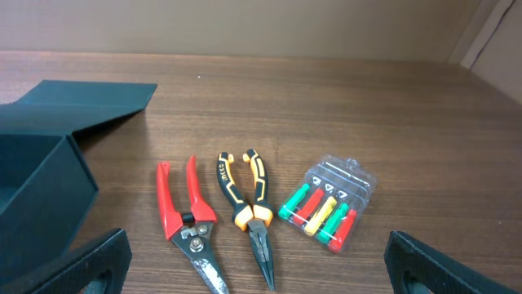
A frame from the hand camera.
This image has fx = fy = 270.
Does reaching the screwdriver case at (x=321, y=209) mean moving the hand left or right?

right

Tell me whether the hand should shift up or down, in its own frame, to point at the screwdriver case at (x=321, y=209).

down

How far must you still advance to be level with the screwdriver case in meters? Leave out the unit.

0.154

